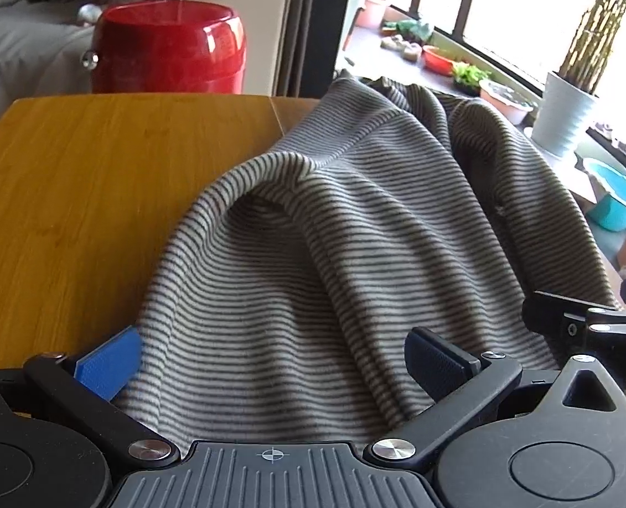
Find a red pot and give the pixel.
column 170, row 47
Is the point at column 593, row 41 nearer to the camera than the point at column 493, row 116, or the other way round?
The point at column 493, row 116.
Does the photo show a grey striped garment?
Yes.
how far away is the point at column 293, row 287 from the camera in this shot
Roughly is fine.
Approximately 21 cm.
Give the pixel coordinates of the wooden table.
column 48, row 197
